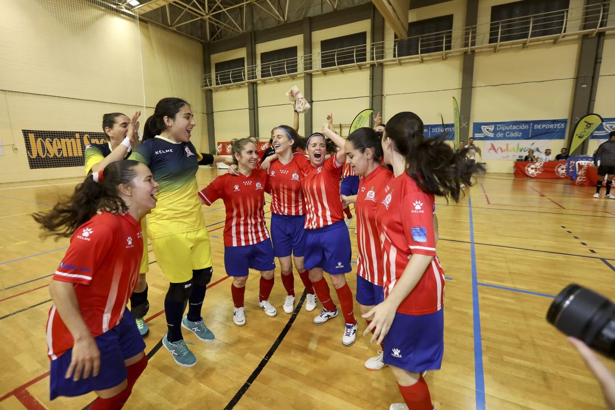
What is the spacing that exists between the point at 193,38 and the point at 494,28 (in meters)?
19.7

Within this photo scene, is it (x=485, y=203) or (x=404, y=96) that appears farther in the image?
(x=404, y=96)

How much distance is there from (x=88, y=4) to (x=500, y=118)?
21610mm

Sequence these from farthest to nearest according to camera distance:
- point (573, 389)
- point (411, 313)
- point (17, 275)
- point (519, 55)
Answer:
point (519, 55) > point (17, 275) > point (573, 389) > point (411, 313)

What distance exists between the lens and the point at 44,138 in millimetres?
14547

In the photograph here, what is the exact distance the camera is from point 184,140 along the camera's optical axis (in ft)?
8.30

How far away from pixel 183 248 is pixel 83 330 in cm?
112

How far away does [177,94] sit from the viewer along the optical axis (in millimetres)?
21172

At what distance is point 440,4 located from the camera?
50.1 ft

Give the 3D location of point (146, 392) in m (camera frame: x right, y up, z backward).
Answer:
(-1.21, -1.42, -2.23)

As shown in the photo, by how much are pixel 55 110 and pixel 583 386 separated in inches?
792

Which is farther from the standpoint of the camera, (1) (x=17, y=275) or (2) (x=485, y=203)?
(2) (x=485, y=203)

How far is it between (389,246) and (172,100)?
81.3 inches

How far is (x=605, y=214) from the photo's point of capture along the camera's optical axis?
714 cm

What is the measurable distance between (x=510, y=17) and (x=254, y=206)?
1761 cm

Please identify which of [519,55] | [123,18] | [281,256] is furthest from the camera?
[123,18]

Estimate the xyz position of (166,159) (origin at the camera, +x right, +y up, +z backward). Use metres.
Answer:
(-1.13, 0.36, -2.37)

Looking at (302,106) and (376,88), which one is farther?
(376,88)

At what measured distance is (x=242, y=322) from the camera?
10.1ft

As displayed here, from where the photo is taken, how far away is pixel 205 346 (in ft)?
9.07

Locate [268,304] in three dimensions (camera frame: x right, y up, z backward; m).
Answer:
(-0.44, -1.12, -3.32)

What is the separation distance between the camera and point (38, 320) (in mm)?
3199

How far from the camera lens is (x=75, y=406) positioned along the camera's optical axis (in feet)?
6.92
